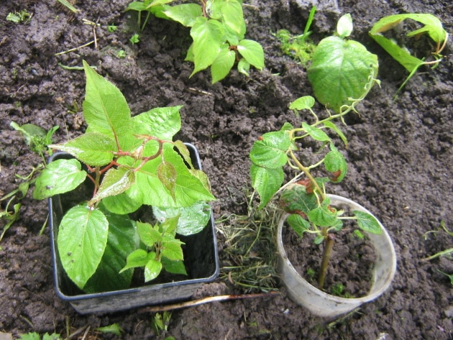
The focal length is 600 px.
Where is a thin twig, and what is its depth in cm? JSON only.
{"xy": [203, 302], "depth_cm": 40.6}
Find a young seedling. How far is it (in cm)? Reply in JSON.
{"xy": [124, 188], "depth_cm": 32.1}
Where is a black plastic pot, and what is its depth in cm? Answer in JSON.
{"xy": [148, 292], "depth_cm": 36.4}
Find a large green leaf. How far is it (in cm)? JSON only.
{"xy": [158, 190], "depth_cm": 34.1}
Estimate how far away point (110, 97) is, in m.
0.33
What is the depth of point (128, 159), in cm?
34.6
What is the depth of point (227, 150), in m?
0.46
